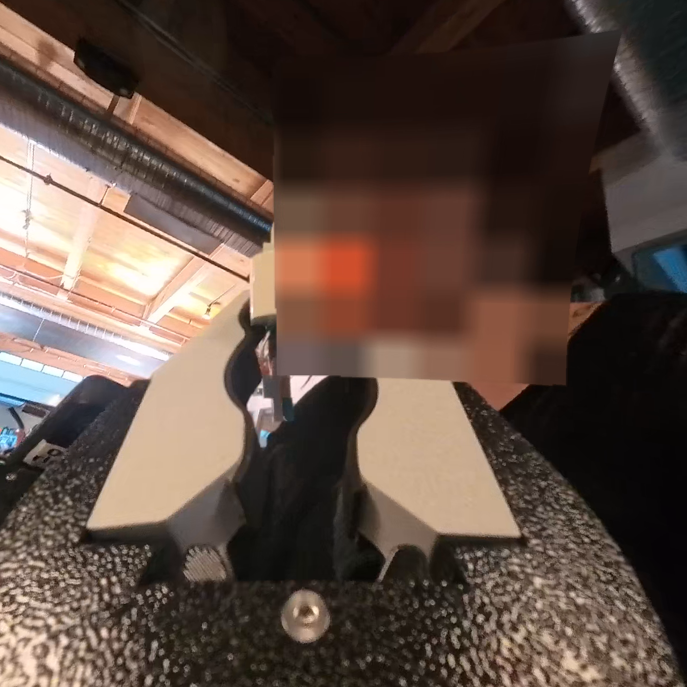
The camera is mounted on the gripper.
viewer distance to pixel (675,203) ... 2.2 m
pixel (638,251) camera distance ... 2.4 m
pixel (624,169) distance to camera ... 2.5 m
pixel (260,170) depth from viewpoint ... 2.6 m
